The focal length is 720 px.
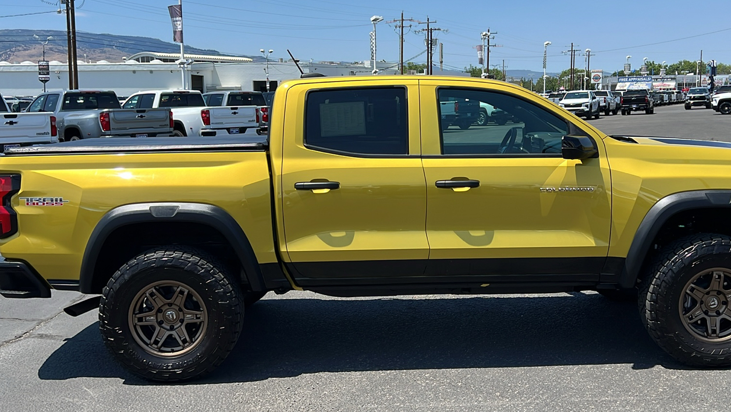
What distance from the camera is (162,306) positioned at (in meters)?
4.53

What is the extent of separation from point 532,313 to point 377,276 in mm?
1764

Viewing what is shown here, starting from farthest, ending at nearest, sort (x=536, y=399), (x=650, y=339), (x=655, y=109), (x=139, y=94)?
(x=655, y=109), (x=139, y=94), (x=650, y=339), (x=536, y=399)

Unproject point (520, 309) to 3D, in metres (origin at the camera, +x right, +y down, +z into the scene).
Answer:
(1.26, 0.84, 5.84)

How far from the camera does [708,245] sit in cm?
432

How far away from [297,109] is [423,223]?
108cm

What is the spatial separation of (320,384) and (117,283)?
4.48 feet

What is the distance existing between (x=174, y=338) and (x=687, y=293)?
323 cm

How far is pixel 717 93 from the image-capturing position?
44167 mm

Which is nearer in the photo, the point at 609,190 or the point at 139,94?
the point at 609,190

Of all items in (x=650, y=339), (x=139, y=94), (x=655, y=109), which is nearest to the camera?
(x=650, y=339)

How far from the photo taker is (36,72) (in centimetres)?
7020

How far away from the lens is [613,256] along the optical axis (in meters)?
4.47

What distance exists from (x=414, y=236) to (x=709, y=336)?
1.96m

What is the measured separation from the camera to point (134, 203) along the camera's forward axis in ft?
14.5

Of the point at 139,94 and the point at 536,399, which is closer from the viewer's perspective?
the point at 536,399

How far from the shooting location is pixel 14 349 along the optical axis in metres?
5.31

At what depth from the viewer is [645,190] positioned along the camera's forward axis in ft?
14.4

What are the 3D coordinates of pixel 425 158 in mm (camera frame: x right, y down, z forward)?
(372, -297, 4477)

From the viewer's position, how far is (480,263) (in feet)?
14.8

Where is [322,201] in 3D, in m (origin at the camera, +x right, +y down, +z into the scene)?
(-0.26, -0.03, 4.42)

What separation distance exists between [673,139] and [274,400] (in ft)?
11.2
